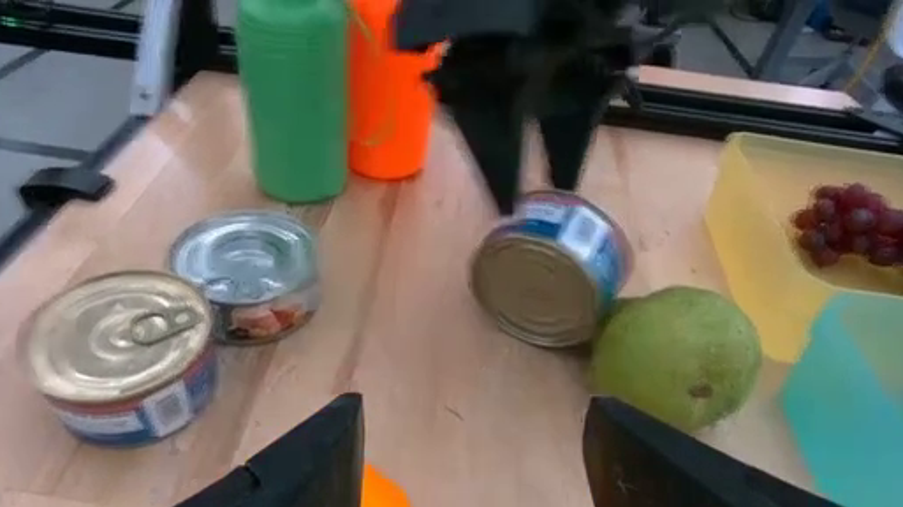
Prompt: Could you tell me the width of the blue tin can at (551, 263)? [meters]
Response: 0.074

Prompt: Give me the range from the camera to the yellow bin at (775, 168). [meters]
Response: 0.433

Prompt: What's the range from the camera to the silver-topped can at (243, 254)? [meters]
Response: 0.330

